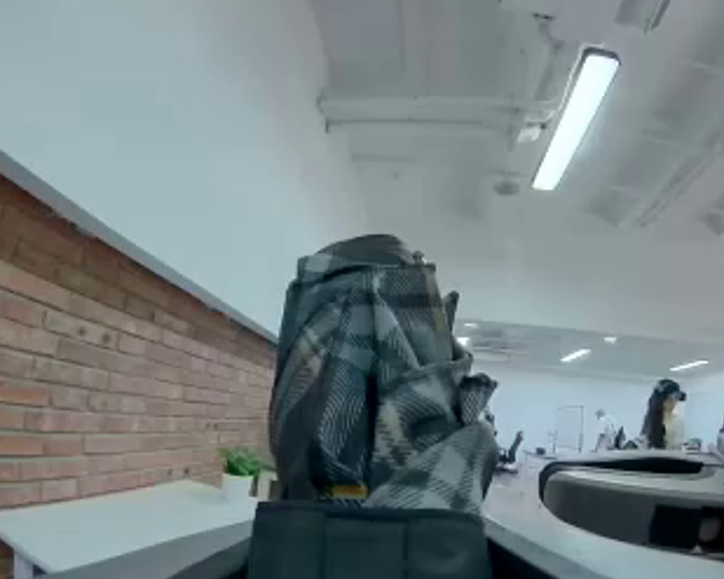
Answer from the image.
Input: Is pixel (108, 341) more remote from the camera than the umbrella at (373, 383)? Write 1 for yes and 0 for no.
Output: 1
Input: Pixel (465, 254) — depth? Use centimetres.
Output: 356.1 cm
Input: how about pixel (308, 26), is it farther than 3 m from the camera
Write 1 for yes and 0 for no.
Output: 0
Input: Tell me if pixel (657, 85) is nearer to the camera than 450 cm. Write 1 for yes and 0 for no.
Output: 1
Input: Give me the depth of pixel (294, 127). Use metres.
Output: 1.816 m
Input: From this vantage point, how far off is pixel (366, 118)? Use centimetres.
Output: 224.8 cm
